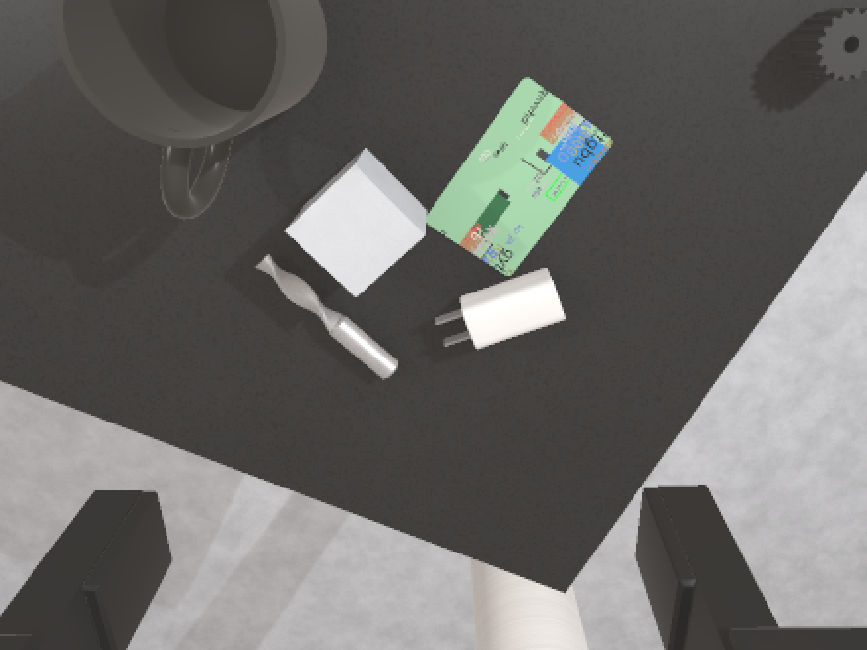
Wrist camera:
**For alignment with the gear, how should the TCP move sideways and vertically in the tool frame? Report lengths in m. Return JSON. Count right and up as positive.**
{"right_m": 0.173, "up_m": 0.058}

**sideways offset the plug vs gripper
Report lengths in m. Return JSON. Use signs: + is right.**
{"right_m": 0.032}

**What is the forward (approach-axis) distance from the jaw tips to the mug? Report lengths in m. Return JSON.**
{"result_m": 0.223}

